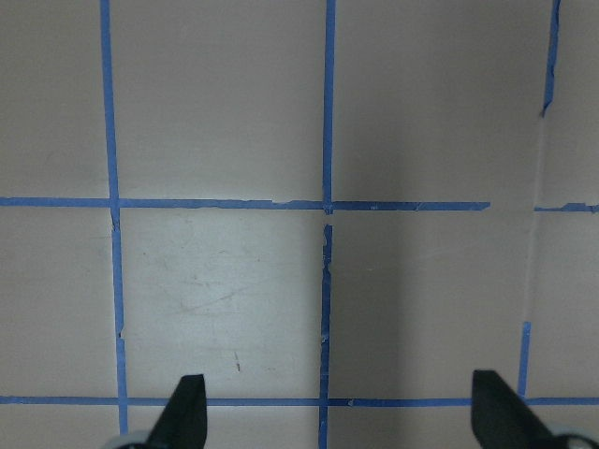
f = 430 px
3D dist the spot at pixel (388, 298) to the spot at pixel (21, 141) = 45 centimetres
the spot at pixel (258, 61) ↔ the spot at pixel (25, 173) distance = 29 centimetres
the spot at pixel (149, 68) distance from the spot at pixel (536, 302) = 52 centimetres
